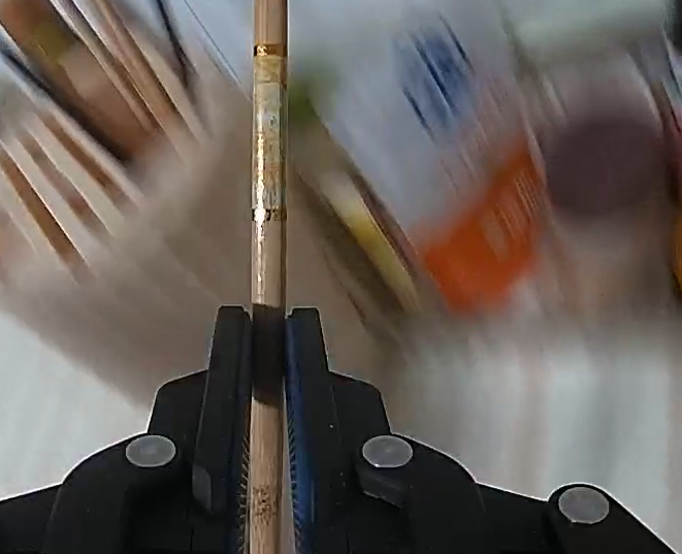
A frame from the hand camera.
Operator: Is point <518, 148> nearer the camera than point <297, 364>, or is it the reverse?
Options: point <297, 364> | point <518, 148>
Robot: point <297, 364>
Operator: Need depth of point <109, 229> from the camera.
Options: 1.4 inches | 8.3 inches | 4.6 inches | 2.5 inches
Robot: 8.3 inches
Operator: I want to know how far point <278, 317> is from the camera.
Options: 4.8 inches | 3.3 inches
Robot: 4.8 inches
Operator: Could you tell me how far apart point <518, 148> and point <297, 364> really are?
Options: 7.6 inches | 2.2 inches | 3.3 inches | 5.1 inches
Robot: 7.6 inches
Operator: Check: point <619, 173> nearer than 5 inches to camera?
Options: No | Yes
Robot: No
